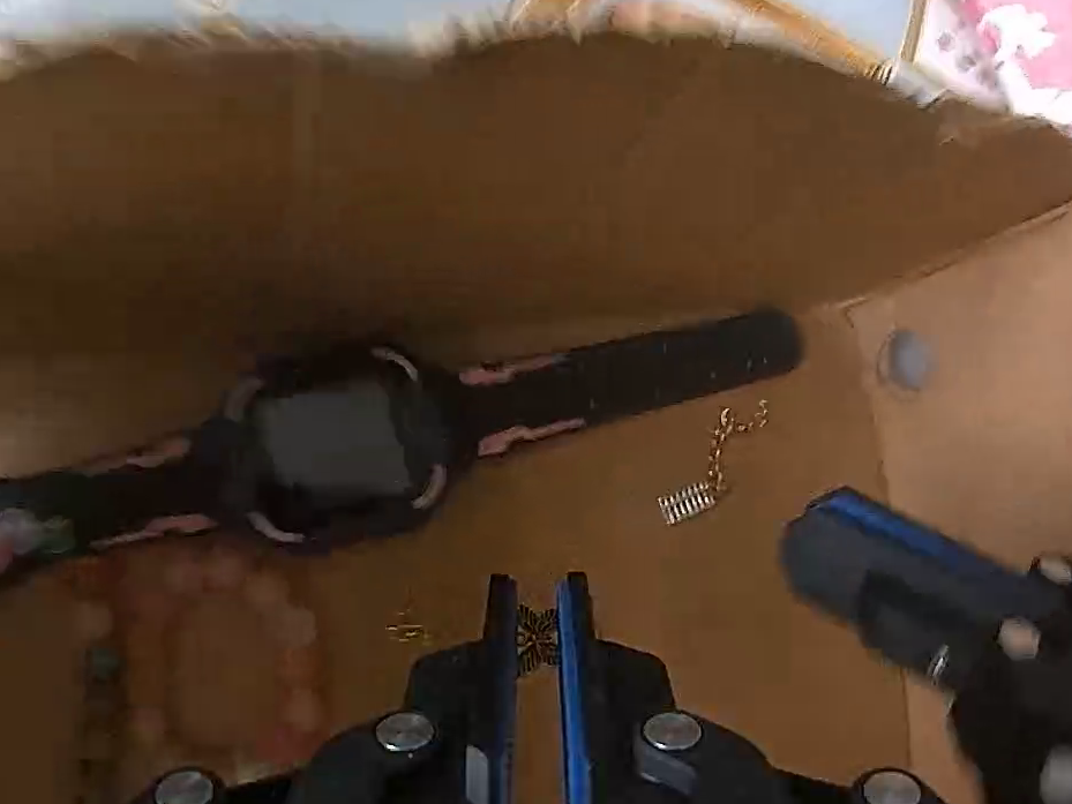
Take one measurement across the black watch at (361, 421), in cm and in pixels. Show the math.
Real size ≈ 4.7 cm
Edges: (347, 346), (383, 535)
Size in pixels = √((383 - 347)² + (535 - 346)²) = 192 px
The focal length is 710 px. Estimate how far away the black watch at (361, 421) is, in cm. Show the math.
Distance = focal length × real size / size in pixels = 710 × 4.7 / 192 = 17.4 cm
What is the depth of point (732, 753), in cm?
8.8
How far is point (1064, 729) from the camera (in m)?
0.085
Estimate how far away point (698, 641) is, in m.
0.217
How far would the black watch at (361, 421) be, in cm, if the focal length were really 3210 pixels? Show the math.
Distance = focal length × real size / size in pixels = 3210 × 4.7 / 192 = 78.6 cm
